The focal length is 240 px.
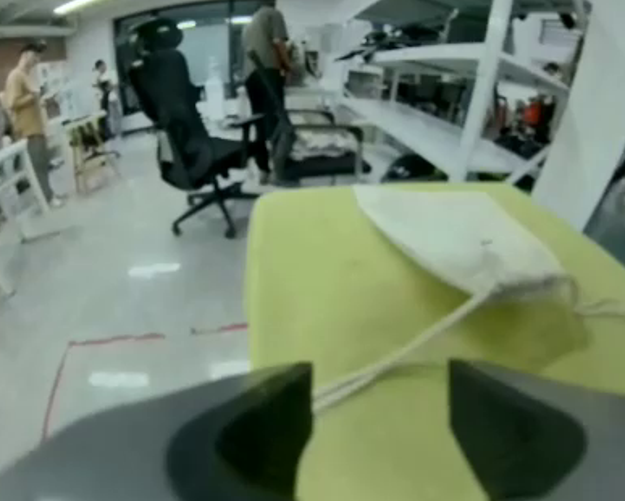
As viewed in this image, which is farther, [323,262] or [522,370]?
[323,262]

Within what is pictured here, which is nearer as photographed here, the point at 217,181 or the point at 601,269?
the point at 601,269

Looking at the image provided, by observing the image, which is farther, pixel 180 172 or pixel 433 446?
pixel 180 172

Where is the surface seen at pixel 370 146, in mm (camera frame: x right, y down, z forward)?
(596, -1149, 2474)

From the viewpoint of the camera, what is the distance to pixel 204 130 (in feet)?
3.73

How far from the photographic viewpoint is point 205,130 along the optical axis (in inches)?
45.20

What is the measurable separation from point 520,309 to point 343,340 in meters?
0.21

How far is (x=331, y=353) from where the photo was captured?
7.89 inches

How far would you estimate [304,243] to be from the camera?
31.7 cm

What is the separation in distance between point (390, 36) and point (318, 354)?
5.908 feet

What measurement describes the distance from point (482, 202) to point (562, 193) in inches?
30.28

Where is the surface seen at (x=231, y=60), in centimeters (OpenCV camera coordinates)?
(-187.5, -384.1, 436.5)

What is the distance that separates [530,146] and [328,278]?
5.325ft

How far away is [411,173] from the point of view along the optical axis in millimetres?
1439

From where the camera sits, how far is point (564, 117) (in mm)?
544

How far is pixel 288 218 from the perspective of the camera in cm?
36.3

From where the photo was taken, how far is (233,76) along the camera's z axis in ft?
15.03

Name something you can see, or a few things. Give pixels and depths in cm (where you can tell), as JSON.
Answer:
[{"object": "bag", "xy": [465, 243], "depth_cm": 27.4}, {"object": "cord", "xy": [388, 359]}]
